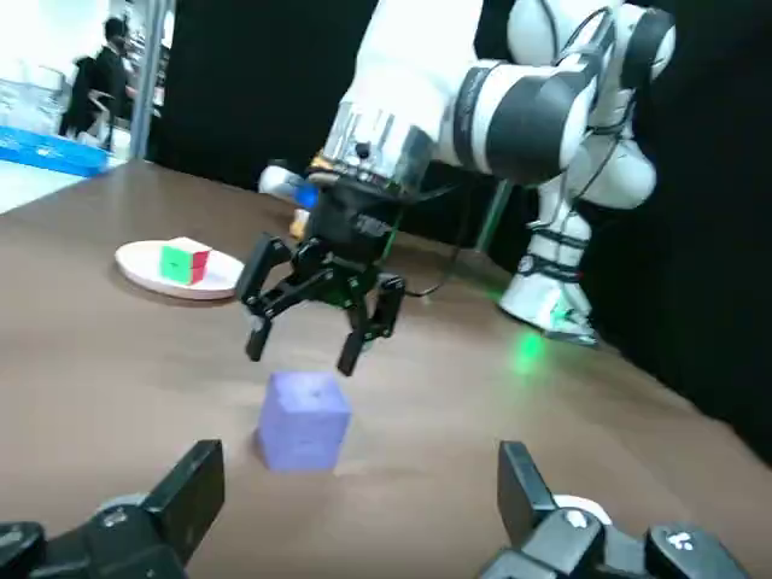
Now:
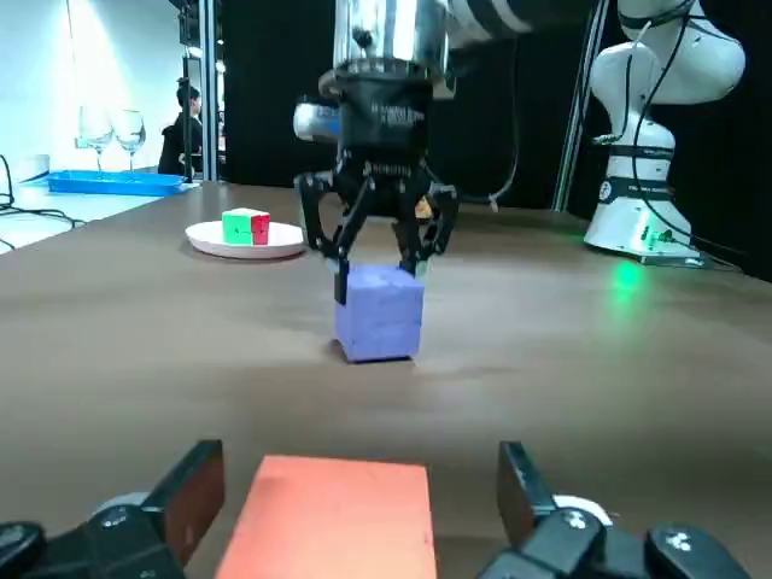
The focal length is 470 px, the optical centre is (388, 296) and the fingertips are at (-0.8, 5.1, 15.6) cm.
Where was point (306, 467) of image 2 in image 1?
out of view
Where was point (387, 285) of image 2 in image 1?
[316, 408]
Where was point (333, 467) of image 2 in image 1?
out of view
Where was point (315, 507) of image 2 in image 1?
out of view
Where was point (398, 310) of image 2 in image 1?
[323, 431]
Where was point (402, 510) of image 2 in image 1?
out of view
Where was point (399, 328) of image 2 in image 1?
[321, 447]
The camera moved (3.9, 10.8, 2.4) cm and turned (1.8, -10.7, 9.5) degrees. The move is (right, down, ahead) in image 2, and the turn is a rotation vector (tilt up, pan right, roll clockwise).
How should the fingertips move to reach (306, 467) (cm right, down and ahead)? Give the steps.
Same point in image 1: out of view, so can't triangulate
Depth ≈ 16.8 cm
Right of the camera = (x − centre x) × depth / focal length = (306 − 388) × 16.8 / 470 = -2.9 cm
Down from the camera = (y − centre y) × depth / focal length = (467 − 296) × 16.8 / 470 = 6.1 cm
From the fingertips = (right, down, depth) − fingertips = (-2.9, 6.1, 16.8) − (-0.8, 5.1, 15.6) = (-2.1, 1.0, 1.2) cm
Between the fingers? maybe
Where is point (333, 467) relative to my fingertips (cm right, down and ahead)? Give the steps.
Same point in image 1: out of view, so can't triangulate
Depth ≈ 16.9 cm
Right of the camera = (x − centre x) × depth / focal length = (333 − 388) × 16.9 / 470 = -2.0 cm
Down from the camera = (y − centre y) × depth / focal length = (467 − 296) × 16.9 / 470 = 6.1 cm
From the fingertips = (right, down, depth) − fingertips = (-2.0, 6.1, 16.9) − (-0.8, 5.1, 15.6) = (-1.2, 1.0, 1.3) cm
Between the fingers? maybe
